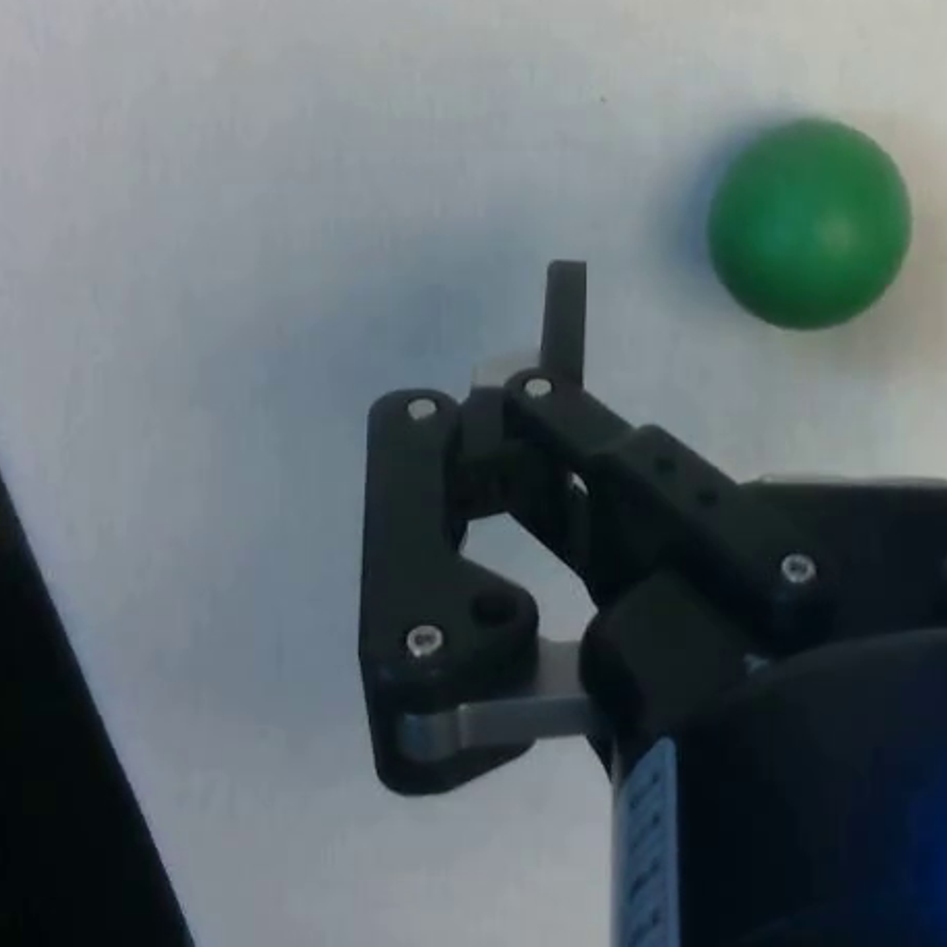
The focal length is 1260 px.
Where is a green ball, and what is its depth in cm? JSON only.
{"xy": [811, 220], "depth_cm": 25.5}
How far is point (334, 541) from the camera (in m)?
0.363
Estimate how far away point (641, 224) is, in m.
0.299
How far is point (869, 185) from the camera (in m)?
0.256
